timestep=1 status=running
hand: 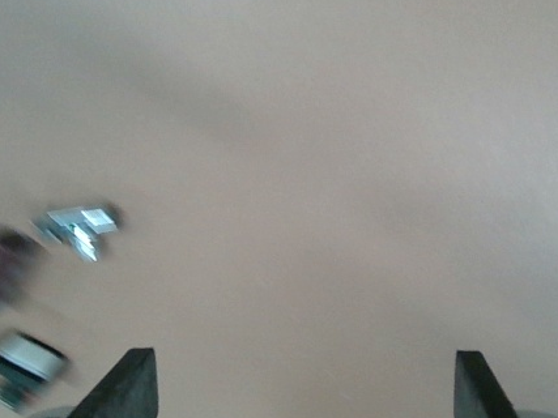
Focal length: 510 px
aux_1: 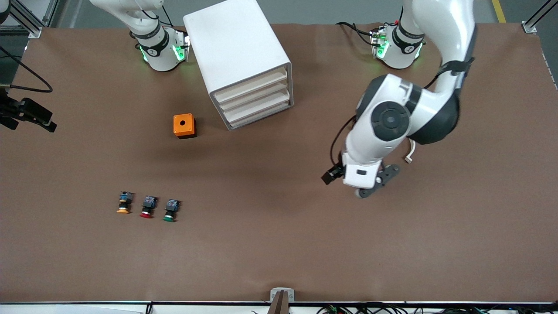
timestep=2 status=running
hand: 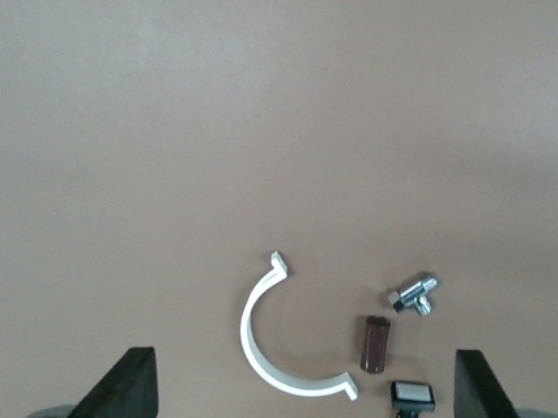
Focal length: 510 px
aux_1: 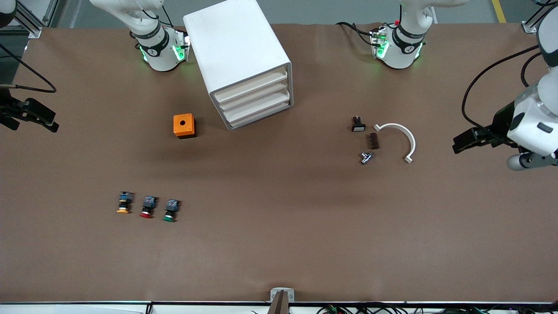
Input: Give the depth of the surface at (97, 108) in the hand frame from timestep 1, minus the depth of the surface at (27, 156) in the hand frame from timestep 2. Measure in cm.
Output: -20.4 centimeters
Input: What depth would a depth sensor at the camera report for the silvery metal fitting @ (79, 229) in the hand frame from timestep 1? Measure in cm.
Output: 41.1 centimeters
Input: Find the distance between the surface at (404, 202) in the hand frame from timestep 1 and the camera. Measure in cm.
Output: 39.6 centimeters
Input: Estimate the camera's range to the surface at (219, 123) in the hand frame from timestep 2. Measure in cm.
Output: 57.5 centimeters
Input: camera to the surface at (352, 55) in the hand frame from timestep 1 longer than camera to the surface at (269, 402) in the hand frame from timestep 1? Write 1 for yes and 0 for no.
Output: 0
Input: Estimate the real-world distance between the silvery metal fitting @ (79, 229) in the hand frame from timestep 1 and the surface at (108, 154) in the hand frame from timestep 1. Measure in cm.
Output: 6.2 centimeters
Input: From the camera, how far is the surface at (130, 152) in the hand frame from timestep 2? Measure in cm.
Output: 59.4 centimeters
